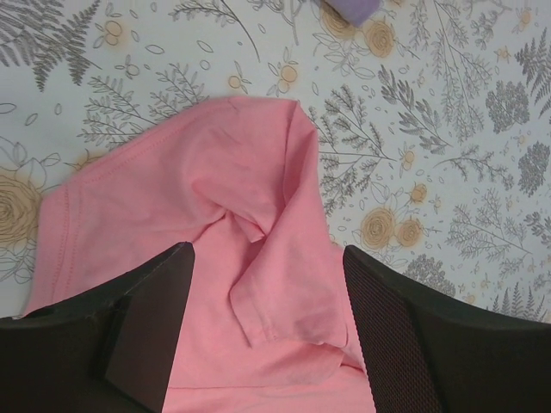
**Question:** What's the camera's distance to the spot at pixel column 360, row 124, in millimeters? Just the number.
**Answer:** 279

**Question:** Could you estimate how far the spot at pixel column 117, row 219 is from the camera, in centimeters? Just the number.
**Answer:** 21.3

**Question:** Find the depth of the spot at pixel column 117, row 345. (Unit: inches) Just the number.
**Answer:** 3.1

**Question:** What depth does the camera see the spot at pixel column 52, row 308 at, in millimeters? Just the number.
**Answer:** 78

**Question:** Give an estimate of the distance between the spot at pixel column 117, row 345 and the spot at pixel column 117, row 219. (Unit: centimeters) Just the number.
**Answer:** 15.0

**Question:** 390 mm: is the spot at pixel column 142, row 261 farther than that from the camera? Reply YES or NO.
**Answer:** NO

